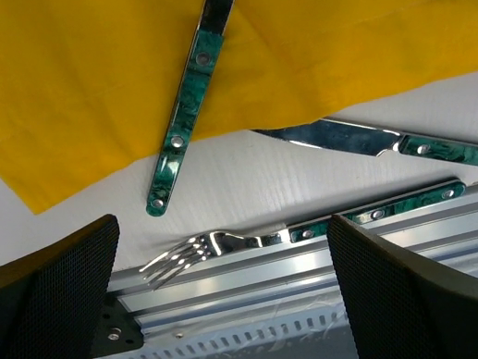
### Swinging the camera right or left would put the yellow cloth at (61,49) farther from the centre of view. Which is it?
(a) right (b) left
(a) right

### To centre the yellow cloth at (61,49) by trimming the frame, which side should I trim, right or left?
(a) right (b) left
(a) right

